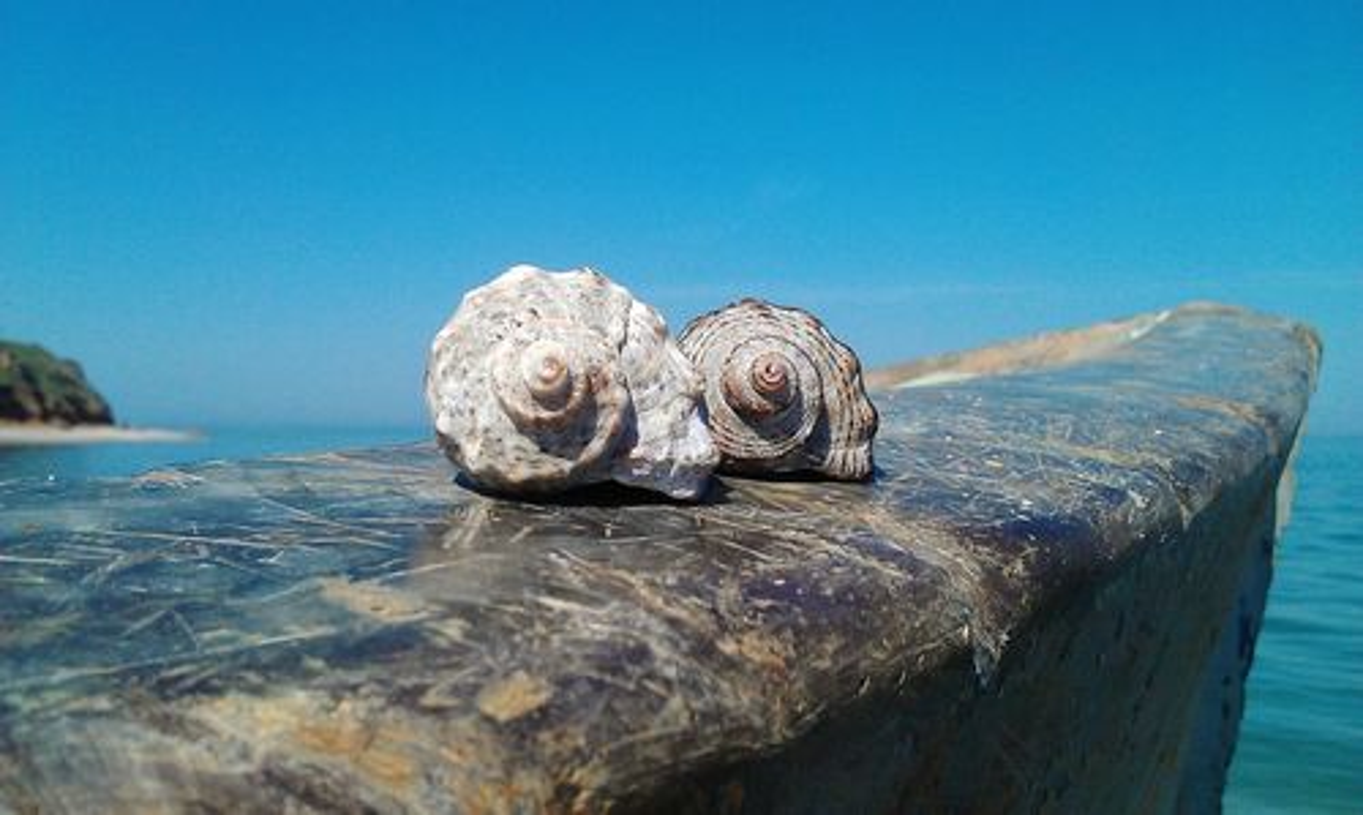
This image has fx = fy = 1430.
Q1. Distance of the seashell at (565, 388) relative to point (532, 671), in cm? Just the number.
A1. 9.0

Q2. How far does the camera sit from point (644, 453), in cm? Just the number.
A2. 30.6

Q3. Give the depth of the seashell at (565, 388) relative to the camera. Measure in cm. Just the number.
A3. 29.0

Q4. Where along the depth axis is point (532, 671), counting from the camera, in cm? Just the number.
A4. 21.1

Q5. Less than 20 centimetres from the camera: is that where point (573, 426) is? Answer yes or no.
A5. No.

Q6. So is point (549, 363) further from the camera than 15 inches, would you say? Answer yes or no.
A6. No.

